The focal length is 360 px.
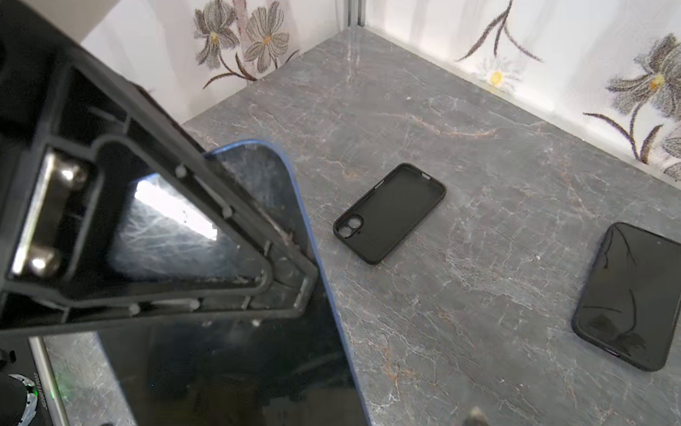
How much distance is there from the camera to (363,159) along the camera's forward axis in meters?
0.541

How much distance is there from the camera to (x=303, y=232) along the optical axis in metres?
0.106

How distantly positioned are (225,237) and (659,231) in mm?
537

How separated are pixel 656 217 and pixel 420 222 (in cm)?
26.6

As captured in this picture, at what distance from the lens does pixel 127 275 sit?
9.5cm

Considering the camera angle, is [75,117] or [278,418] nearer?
[75,117]

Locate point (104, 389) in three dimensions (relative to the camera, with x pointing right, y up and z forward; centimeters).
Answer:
(-25.7, -17.9, 34.7)

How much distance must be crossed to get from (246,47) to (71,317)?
67.1 centimetres

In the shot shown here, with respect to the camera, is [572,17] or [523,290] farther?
[572,17]

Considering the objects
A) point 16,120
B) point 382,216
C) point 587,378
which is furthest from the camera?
point 382,216

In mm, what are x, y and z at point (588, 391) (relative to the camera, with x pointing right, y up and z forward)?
(227, -157, 362)

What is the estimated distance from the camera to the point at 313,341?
10.9 centimetres

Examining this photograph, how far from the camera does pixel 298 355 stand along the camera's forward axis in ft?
0.357

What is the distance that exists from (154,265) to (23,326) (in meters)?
0.033

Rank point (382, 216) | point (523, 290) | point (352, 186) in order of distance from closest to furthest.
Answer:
point (523, 290)
point (382, 216)
point (352, 186)

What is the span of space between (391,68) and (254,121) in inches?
10.16

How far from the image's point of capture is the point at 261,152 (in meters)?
0.102

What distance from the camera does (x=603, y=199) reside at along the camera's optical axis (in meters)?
0.495

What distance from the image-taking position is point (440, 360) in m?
0.375

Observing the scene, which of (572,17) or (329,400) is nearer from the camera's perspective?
(329,400)

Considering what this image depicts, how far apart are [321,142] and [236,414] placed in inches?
19.14

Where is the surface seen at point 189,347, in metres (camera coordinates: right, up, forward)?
(-0.046, -0.039, 0.102)

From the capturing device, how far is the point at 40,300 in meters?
0.079
